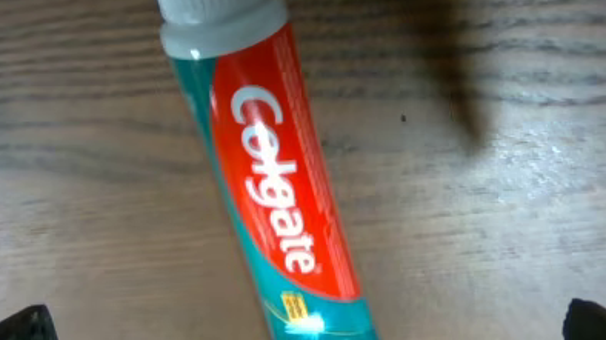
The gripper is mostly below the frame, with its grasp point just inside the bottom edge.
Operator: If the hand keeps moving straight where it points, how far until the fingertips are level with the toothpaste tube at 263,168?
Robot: 0.4 in
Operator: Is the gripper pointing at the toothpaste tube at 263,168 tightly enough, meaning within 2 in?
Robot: yes
